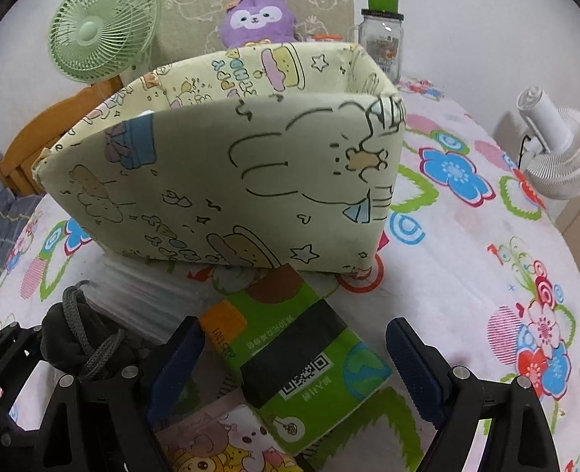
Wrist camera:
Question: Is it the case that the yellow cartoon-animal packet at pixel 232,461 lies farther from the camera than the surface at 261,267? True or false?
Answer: False.

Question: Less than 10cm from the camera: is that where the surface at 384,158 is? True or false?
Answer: True.

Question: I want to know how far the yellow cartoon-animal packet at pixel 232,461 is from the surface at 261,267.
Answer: approx 10.4cm

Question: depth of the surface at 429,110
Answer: About 27.9cm from the camera.

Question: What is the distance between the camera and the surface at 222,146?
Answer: Somewhere near 7.4cm.

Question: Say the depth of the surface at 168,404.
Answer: Depth: 6.3cm.

